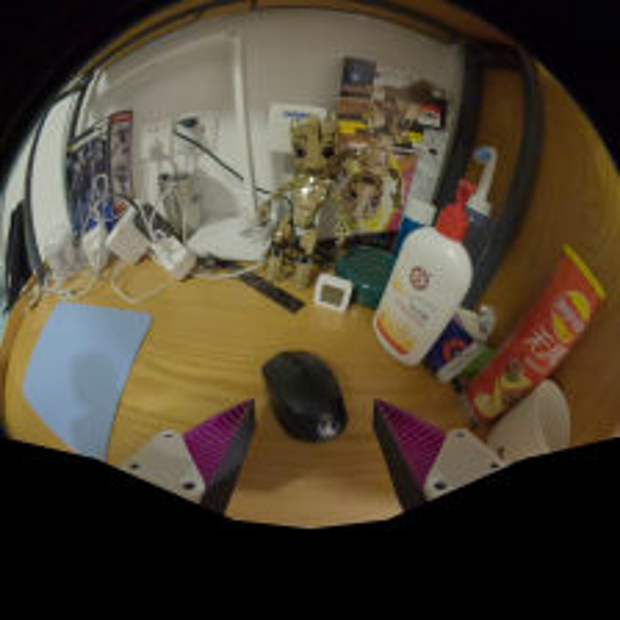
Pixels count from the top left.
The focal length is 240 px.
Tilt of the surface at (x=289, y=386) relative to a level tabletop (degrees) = 16
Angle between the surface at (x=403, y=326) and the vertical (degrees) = 1
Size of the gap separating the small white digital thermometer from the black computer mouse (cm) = 9.8
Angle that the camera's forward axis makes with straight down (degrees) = 47
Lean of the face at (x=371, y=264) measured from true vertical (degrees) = 88
